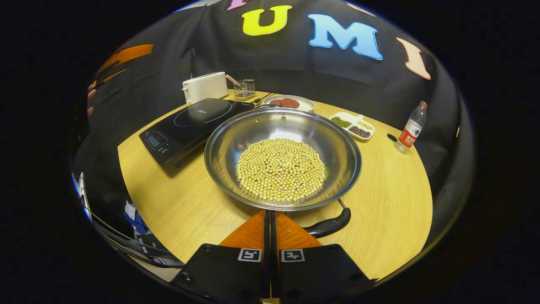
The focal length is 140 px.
[request] How far off is the white toaster seen at (204,85) from whoever took this picture? Use inches.
[reply] 19.3 inches.
[request] Give an estimate of the distance between the white toaster seen at (204,85) and the black induction cooktop seen at (190,124). Use inches.
[reply] 13.1 inches.
[request] Distance, the wide steel pot seen at (337,143) to pixel (300,135)? Use inches.
[reply] 3.5 inches.
[request] What's the range from the camera to the black induction cooktop seen at (190,124)? Use inches.
[reply] 12.3 inches.
[request] Of the two, pixel (316,121) and the wide steel pot seen at (337,143), which one is farther back?
[reply] Pixel (316,121).
[request] distance from camera to pixel (300,135)? Use inches.
[reply] 11.9 inches.
